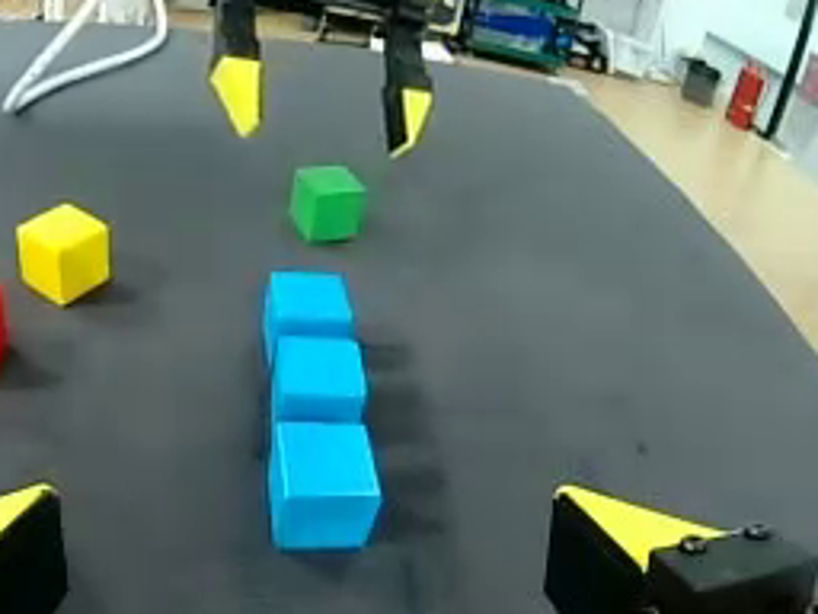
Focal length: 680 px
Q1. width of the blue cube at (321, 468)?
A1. Approximately 32 mm.

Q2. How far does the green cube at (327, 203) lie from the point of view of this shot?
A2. Approximately 353 mm.

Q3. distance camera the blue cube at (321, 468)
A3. Approximately 197 mm.

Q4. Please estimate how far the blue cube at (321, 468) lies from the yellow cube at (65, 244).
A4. Approximately 151 mm.

